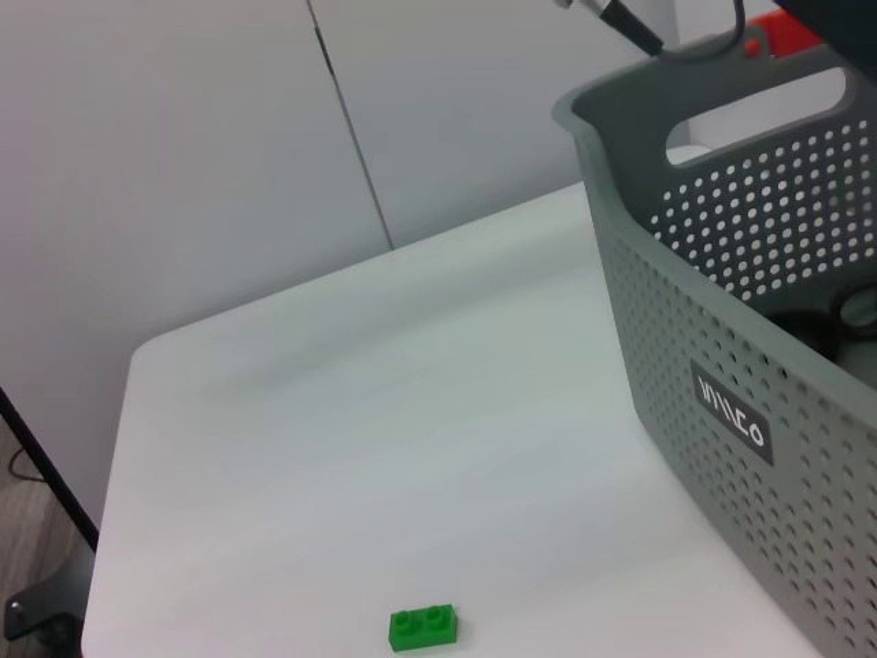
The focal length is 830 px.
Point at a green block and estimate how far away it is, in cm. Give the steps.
Pixel: (422, 627)
Edge pixels: (390, 633), (458, 622)
Apparent size = √((458 - 390)² + (633 - 622)²) = 69 px
Actual size ≈ 3.3 cm
Depth = focal length · actual size / apparent size = 830 · 3.3 / 69 = 39.7 cm
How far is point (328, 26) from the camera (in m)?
0.738
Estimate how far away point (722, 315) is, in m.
0.289
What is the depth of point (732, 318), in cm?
28.6
